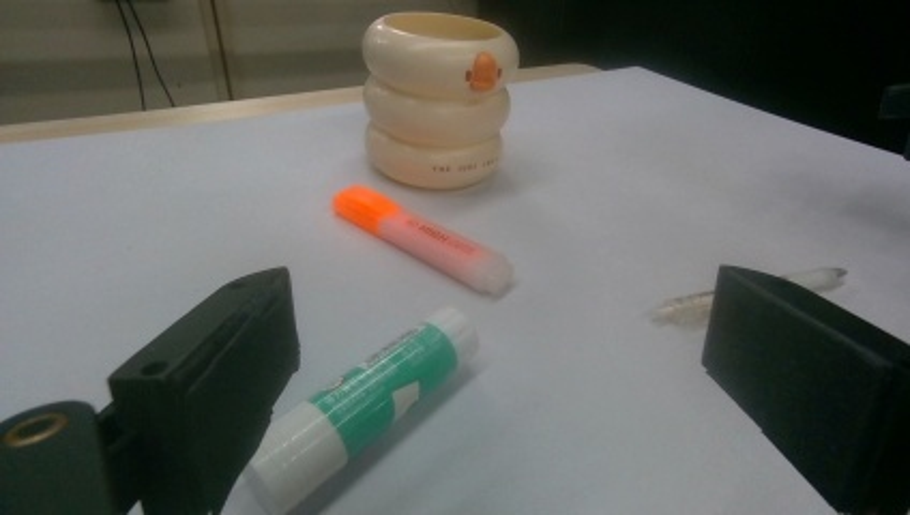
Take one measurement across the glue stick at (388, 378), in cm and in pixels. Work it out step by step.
Real size ≈ 9.6 cm
Edge pixels: (255, 489), (463, 316)
Size in the image = √((463 - 255)² + (489 - 316)²) = 271 px
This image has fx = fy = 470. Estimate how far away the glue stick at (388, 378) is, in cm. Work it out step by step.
Distance = focal length · real size / size in the image = 470 · 9.6 / 271 = 16.6 cm
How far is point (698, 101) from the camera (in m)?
0.564
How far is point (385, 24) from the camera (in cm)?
29.3
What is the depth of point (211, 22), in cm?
126.1
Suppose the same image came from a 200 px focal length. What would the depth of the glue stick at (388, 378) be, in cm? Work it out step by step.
Distance = focal length · real size / size in the image = 200 · 9.6 / 271 = 7.1 cm
